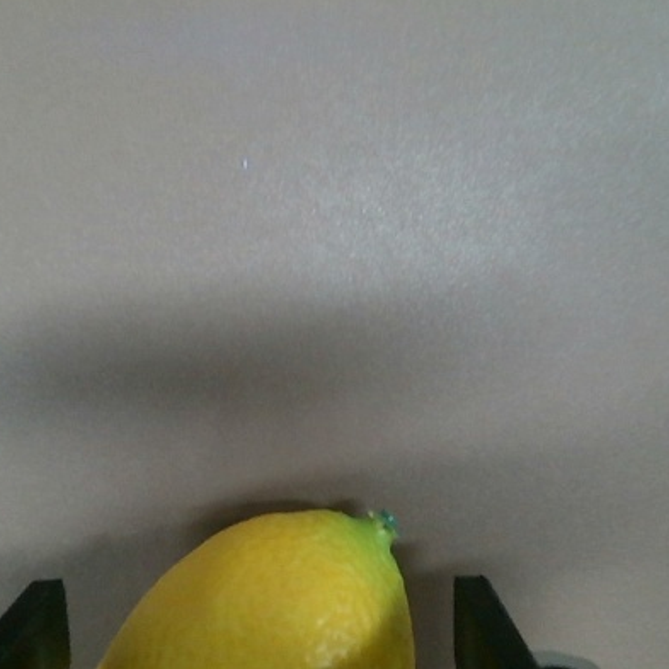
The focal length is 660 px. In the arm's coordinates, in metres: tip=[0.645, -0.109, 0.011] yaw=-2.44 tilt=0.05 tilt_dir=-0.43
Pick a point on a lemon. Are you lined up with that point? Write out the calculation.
Lemon: pixel (269, 644)
Going straight down, the gripper lands at: (262, 588)
Offset right in the picture ≈ 0.005 m
Offset up in the picture ≈ 0.004 m
Picture right, in the arm's axes = (cos(yaw), sin(yaw)) = (cos(-2.44), sin(-2.44)) = (-0.764, -0.645)
Picture up, in the arm's axes = (-sin(yaw), cos(yaw)) = (0.645, -0.764)
Move = offset right · picture right + offset up · picture up = 0.005 · (-0.764, -0.645) + 0.004 · (0.645, -0.764) = (-0.001, -0.006) m
Goal = tip + move = (0.645, -0.109) + (-0.001, -0.006) = (0.644, -0.115) m
Distance to move = √((-0.001)² + (-0.006)²) = 0.006 m
Lined up (within 0.02 m)? 0.006 < 0.02, so yes
